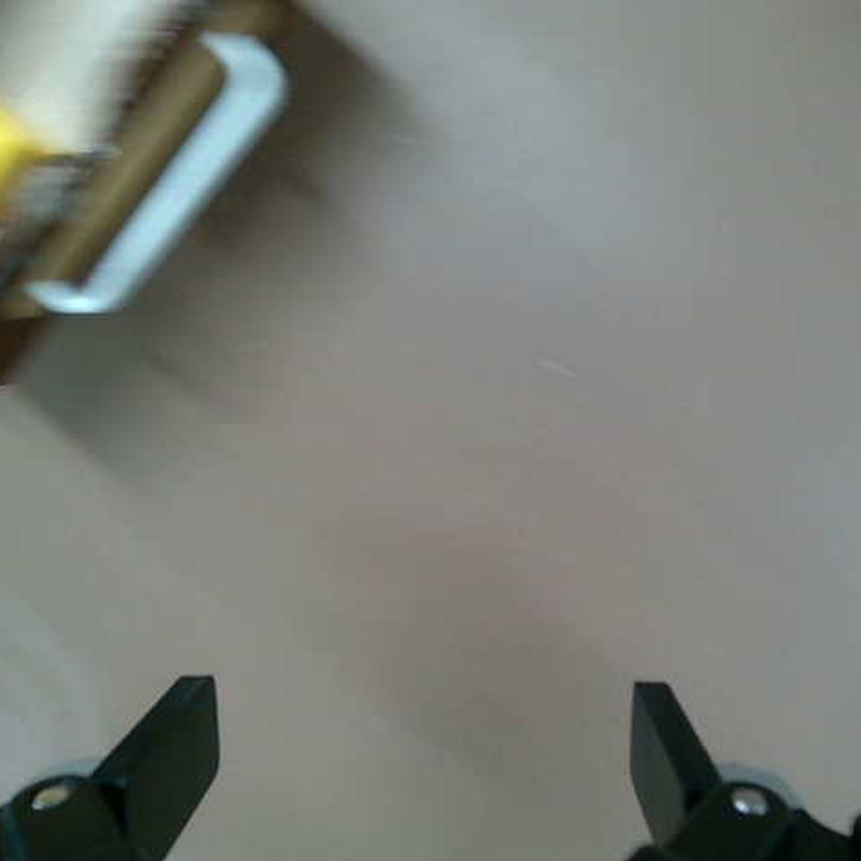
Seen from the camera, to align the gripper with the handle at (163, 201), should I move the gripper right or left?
Left
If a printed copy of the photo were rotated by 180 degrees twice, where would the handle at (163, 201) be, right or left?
Left
